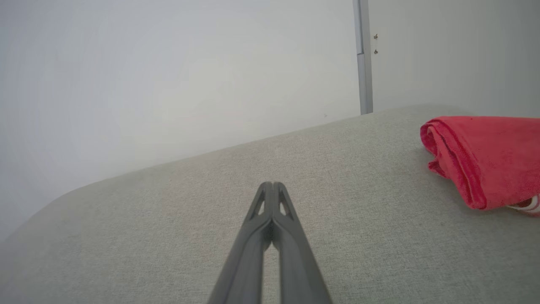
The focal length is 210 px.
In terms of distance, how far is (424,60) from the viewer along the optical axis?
1.974 feet

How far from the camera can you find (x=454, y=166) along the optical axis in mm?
203

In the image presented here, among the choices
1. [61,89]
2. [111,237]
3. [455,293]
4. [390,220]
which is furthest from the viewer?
[61,89]

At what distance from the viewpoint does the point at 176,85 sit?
579 millimetres

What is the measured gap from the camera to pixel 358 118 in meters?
0.43

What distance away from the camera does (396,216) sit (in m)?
0.21

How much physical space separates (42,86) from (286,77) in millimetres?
704

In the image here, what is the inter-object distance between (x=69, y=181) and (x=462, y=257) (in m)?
1.07

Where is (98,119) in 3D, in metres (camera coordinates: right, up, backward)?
(-0.526, 0.100, -0.626)

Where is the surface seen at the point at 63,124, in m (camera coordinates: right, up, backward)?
(-0.649, 0.088, -0.633)

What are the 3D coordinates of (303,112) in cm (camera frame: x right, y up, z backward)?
(10.0, 11.6, -61.9)

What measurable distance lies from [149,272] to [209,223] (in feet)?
0.27

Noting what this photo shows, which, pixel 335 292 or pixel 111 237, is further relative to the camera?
pixel 111 237

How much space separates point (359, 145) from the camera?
0.33m

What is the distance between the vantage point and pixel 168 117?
625mm

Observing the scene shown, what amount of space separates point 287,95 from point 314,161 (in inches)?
12.77

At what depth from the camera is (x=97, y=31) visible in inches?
19.74

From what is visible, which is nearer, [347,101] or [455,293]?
[455,293]

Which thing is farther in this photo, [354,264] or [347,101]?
[347,101]

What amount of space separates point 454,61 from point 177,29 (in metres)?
0.79

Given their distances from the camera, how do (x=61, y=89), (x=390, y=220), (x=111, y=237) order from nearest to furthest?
(x=390, y=220) → (x=111, y=237) → (x=61, y=89)

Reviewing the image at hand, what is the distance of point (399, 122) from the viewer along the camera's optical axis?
37.2 centimetres

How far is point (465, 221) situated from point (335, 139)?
20.9 centimetres
